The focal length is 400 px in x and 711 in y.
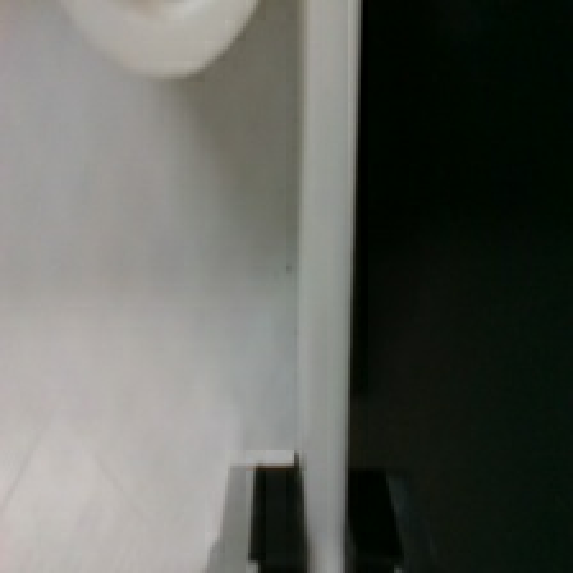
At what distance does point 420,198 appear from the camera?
0.290 feet

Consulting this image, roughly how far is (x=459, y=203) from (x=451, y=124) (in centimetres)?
1.0

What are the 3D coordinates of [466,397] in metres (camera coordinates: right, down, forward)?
(0.046, 0.017, 0.106)

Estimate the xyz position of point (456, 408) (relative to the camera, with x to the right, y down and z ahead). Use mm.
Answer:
(45, 19, 109)

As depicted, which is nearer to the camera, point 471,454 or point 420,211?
point 420,211

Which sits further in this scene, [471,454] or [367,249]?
[471,454]

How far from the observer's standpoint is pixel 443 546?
121 millimetres

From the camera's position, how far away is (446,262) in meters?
0.09

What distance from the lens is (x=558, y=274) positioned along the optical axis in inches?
3.68

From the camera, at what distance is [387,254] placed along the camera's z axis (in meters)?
0.09

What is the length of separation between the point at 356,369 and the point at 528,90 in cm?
5.0

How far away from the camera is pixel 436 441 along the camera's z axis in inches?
4.46

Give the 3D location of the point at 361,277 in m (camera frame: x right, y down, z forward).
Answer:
(0.017, -0.001, 0.094)

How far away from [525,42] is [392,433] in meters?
0.06

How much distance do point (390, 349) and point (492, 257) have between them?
25mm

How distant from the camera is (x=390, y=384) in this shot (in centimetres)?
10.1

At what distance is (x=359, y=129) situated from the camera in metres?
0.09

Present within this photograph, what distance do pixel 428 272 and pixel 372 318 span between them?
0.01m

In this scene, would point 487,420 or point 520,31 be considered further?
point 487,420

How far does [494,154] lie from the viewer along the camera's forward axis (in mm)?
87
